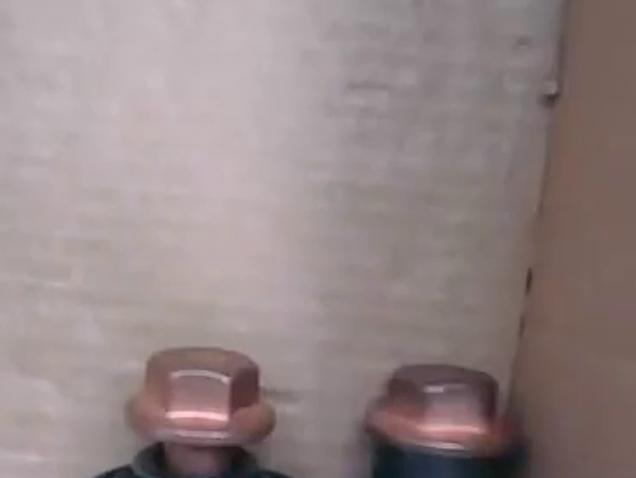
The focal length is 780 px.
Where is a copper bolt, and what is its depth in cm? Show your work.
Position in the image: (433, 407)
Opposite edges: (373, 402), (496, 412)
Apparent span = sqrt((496 - 373)^2 + (412 - 402)^2) = 123 px
Real span ≈ 2.0 cm
Distance from the camera = focal length * real span / apparent span = 780 * 2.0 / 123 = 12.7 cm
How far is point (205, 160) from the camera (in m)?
0.133
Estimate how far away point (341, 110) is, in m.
0.131
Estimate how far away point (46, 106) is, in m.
0.132
